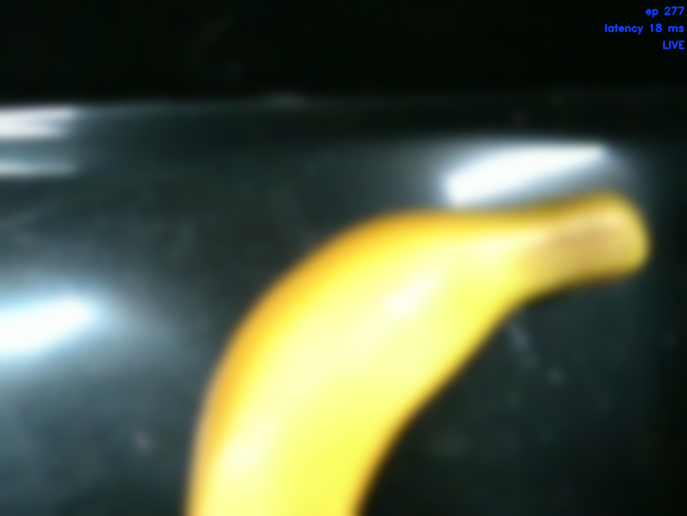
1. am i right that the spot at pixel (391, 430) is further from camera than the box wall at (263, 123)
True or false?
false
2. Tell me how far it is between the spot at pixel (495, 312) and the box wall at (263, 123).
2.8 in
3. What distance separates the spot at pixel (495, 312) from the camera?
5.5 in
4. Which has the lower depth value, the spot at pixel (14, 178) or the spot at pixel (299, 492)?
the spot at pixel (299, 492)
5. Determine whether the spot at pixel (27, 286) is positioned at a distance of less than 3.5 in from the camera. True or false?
false
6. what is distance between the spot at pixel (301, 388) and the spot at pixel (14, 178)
3.6 in
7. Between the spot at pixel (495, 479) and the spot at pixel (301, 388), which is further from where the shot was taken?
the spot at pixel (495, 479)
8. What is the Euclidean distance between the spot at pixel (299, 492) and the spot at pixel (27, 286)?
3.4 in
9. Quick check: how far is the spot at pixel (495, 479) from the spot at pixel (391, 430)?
1.8 in
